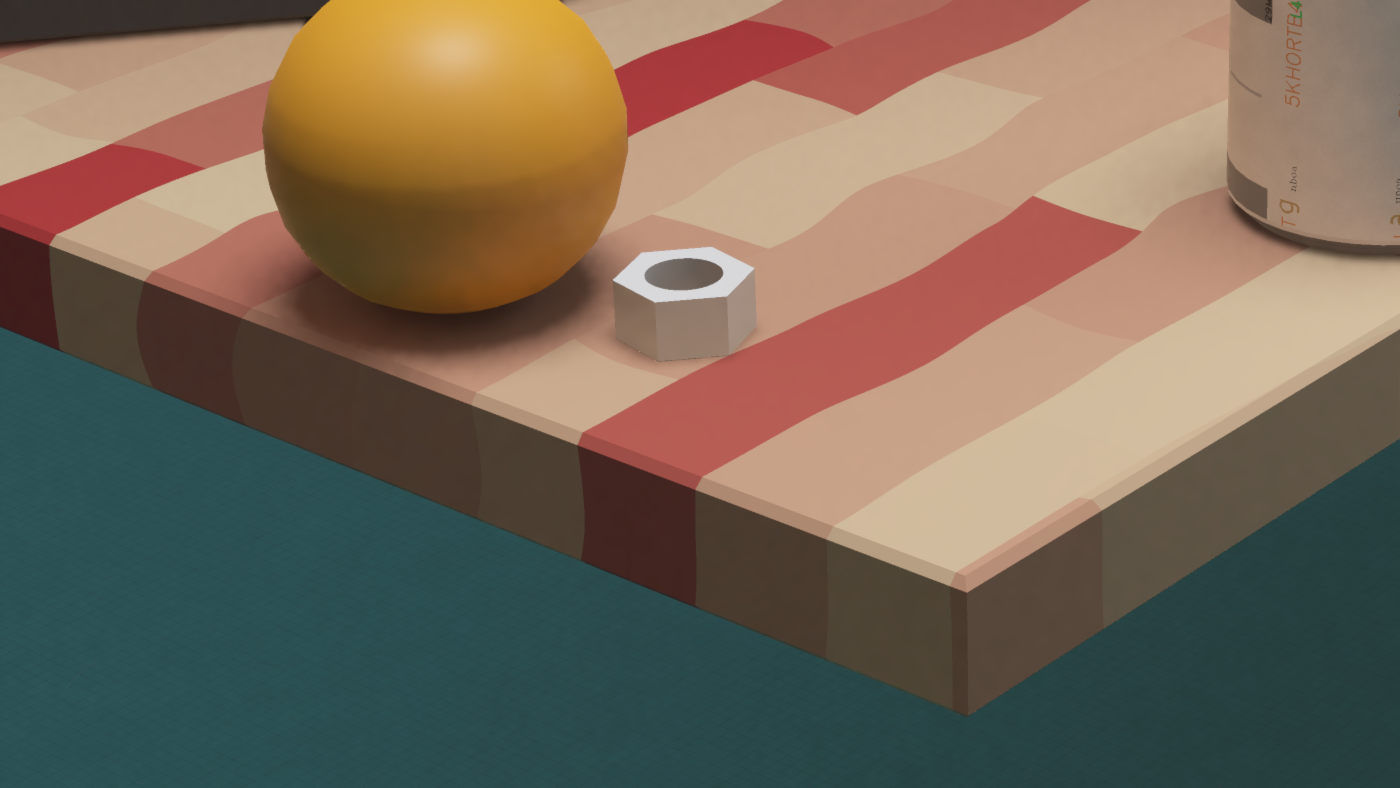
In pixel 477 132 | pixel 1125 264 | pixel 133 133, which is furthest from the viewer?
pixel 133 133

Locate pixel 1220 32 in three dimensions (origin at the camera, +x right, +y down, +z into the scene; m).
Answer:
(0.128, -0.089, 0.957)

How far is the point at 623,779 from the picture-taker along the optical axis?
2150 millimetres

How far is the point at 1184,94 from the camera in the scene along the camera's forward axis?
0.921 m

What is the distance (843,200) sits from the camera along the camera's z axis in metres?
0.871

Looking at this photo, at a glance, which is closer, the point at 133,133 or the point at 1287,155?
the point at 1287,155

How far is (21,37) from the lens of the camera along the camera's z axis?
97.8 cm

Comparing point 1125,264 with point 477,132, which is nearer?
point 477,132

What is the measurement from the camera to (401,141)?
0.781m

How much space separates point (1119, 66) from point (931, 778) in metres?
1.234

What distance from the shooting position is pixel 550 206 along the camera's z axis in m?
0.792

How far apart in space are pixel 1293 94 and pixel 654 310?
0.477ft

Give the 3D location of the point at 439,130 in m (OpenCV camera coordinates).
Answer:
(-0.052, -0.053, 0.780)

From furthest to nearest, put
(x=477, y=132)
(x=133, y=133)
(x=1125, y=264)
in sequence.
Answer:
1. (x=133, y=133)
2. (x=1125, y=264)
3. (x=477, y=132)

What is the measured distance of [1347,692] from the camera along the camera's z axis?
2.204 metres

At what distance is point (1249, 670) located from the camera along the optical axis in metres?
2.230

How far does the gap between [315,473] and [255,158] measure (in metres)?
1.606

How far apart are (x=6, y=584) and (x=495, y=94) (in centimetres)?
165.5

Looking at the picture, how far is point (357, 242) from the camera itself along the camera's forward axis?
0.792 meters

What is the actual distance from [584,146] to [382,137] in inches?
1.67

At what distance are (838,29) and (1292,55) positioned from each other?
0.177 meters

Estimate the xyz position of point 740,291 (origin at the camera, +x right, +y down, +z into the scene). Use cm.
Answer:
(0.8, -2.1, 80.0)

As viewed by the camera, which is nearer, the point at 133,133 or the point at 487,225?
the point at 487,225
